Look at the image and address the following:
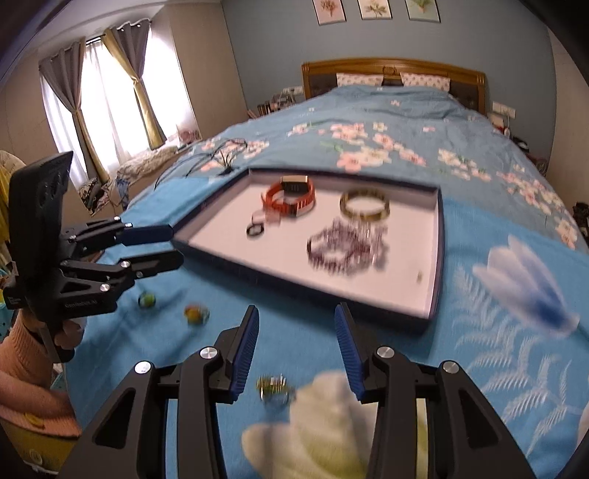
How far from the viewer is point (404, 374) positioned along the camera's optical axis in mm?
62

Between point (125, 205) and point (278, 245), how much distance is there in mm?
2127

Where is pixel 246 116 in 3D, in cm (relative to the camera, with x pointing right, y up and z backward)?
(-65.0, 184.5, -255.8)

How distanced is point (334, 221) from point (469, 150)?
79.7 cm

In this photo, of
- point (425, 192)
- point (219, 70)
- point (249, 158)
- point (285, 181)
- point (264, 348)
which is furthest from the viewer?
point (219, 70)

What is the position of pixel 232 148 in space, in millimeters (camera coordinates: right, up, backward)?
(-297, 504, -953)

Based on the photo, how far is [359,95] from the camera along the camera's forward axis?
1.409 m

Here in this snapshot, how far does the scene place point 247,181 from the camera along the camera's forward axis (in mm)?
364

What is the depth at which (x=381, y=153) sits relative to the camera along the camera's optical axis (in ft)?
1.706

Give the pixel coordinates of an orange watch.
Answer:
(291, 197)

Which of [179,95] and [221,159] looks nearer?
[221,159]

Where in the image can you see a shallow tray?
(437, 254)

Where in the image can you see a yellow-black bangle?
[364, 205]

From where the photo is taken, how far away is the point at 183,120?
2047 mm

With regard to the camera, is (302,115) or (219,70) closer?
(302,115)

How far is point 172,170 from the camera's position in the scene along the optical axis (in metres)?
0.895

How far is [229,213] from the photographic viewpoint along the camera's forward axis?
314mm

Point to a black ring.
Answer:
[255,230]

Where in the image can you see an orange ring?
(195, 314)

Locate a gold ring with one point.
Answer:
(274,387)

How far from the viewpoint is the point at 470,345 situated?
0.126 m

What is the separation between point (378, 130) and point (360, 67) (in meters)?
1.503

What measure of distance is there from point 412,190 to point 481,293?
152 millimetres
